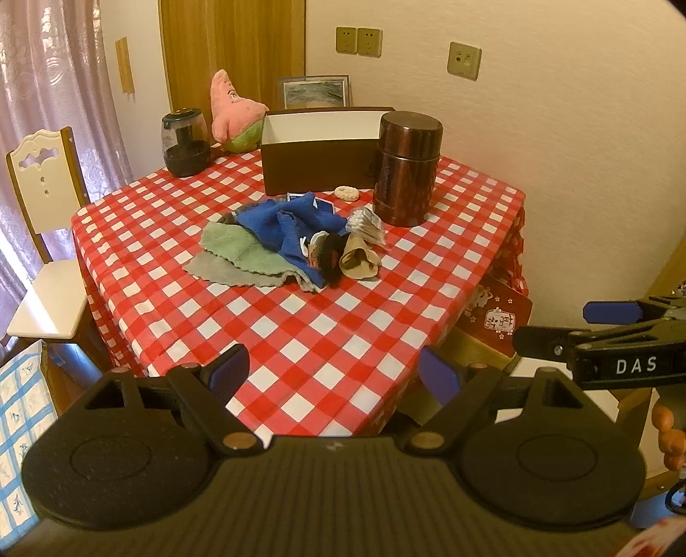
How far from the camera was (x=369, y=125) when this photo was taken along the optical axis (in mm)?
805

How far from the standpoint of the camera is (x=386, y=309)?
44.1cm

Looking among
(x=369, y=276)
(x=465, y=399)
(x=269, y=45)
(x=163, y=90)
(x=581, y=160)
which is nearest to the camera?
(x=465, y=399)

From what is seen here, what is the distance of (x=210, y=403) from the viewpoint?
7.4 centimetres

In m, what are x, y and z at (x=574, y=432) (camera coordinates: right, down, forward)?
(0.055, 0.037, 0.050)

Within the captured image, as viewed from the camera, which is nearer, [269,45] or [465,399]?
[465,399]

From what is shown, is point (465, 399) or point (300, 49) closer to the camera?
point (465, 399)

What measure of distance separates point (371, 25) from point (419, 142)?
57.1 centimetres

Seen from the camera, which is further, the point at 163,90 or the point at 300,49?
the point at 300,49

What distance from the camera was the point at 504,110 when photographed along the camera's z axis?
2.103 feet

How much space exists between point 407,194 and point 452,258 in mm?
135

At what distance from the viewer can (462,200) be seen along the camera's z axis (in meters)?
0.66

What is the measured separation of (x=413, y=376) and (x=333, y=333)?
0.12 metres

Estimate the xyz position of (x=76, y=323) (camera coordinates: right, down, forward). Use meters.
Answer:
(-0.826, 0.169, 0.774)

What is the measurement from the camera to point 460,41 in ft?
1.98

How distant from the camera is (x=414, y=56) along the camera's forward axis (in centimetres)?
71.1

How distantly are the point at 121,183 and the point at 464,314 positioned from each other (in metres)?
1.67

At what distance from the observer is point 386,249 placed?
0.54 m

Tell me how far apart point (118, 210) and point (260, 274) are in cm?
44.3

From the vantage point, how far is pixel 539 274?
0.80 meters

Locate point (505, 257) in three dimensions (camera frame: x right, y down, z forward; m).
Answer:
(0.495, -0.040, 0.832)

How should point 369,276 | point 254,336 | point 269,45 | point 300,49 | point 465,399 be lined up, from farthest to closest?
point 300,49 → point 269,45 → point 369,276 → point 254,336 → point 465,399

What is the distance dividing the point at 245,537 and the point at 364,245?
0.46 metres
